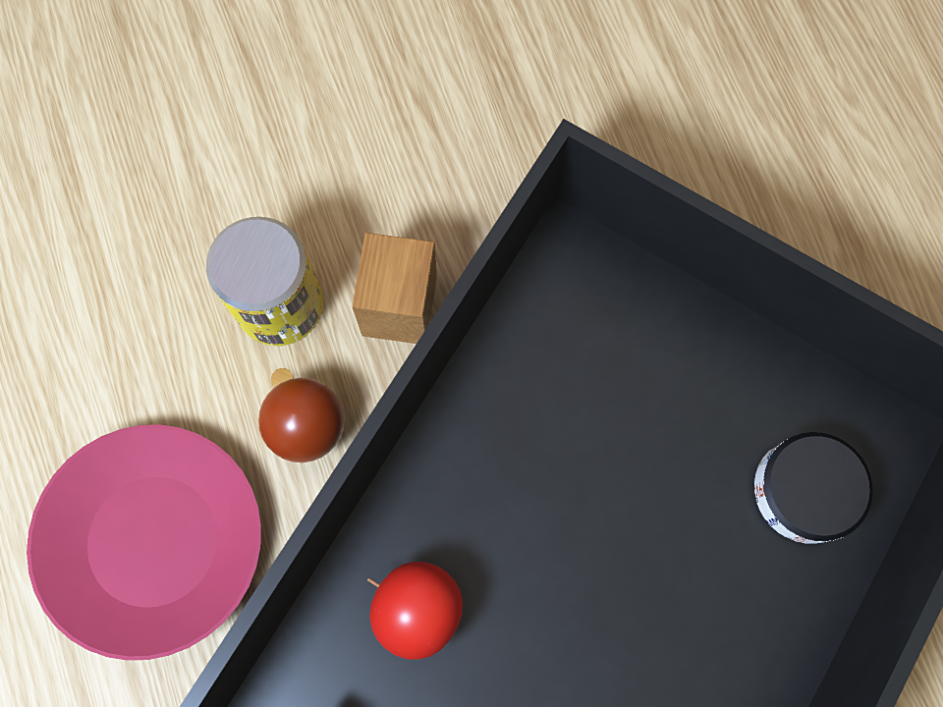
How far is the block at pixel [395, 288] located from the can at pixel [813, 488]? Report lengths in centimetres. A rough figure will do.

About 36 cm apart.

If I drew a straight line from the spot at pixel [583, 523] to the spot at pixel [580, 466], how long would it be? Report lengths in centimetres. A rough figure will do.

Just about 5 cm.

What distance is there between the ball at pixel [301, 419] and the coin at pixel [281, 376]? Report lengths in centimetres. A rough figure will do.

About 8 cm.

From where this photo was taken, how far away is the can at pixel [813, 488]? Report lengths in centimetres. A rough figure will do.

I'd say 79 cm.

Find the depth of the block at pixel [395, 288]. Report lengths in centimetres. A rough figure will do.

I'd estimate 78 cm.

